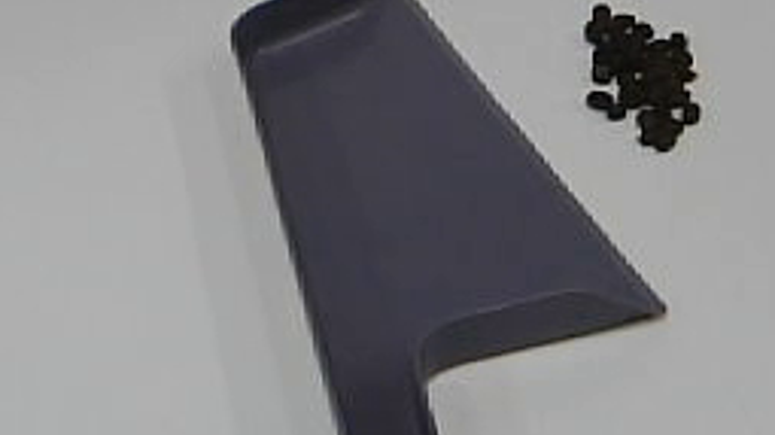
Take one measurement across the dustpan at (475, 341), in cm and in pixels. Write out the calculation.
Actual span ≈ 11.6 cm
Edge pixels: (327, 382), (656, 293)
Span in pixels = √((656 - 327)² + (382 - 293)²) = 341 px
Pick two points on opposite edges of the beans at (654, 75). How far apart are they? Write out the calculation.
Actual span ≈ 4.1 cm
Edge pixels: (589, 79), (696, 74)
Span in pixels = √((696 - 589)² + (79 - 74)²) = 107 px
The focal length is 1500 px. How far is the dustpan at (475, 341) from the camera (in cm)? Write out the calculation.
Depth = focal length × actual span / span in pixels = 1500 × 11.6 / 341 = 51.0 cm
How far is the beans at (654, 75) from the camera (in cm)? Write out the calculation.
Depth = focal length × actual span / span in pixels = 1500 × 4.1 / 107 = 57.5 cm
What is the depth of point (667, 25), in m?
0.613
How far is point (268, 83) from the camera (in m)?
0.607
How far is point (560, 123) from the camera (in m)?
0.580
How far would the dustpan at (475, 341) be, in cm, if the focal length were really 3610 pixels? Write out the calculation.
Depth = focal length × actual span / span in pixels = 3610 × 11.6 / 341 = 122.8 cm
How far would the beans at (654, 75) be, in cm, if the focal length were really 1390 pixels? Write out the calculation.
Depth = focal length × actual span / span in pixels = 1390 × 4.1 / 107 = 53.3 cm
